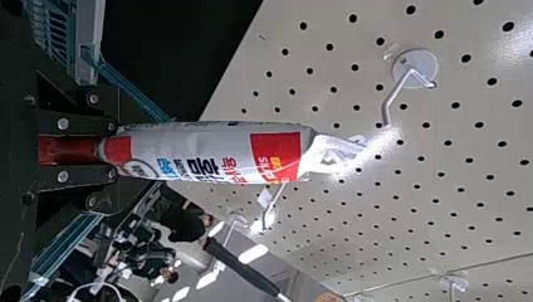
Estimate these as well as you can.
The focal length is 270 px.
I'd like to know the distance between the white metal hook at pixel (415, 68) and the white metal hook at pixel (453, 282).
33.2 centimetres

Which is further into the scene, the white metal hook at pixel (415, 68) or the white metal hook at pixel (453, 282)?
the white metal hook at pixel (453, 282)

